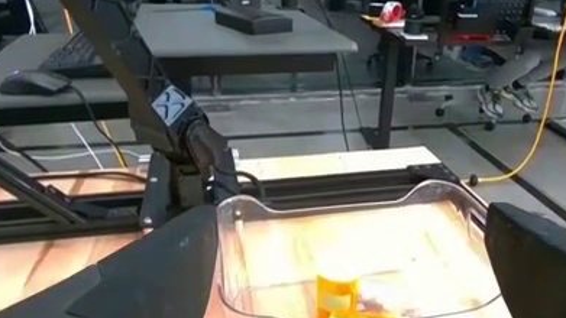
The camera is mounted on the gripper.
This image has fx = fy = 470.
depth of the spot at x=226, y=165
Approximately 0.625 metres
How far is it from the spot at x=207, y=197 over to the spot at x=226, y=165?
Approximately 0.055 metres
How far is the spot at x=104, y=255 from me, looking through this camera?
Approximately 0.538 metres
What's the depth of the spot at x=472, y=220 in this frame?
Approximately 0.585 metres
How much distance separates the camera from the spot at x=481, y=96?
Approximately 3.121 metres
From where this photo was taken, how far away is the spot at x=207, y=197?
Approximately 0.591 metres
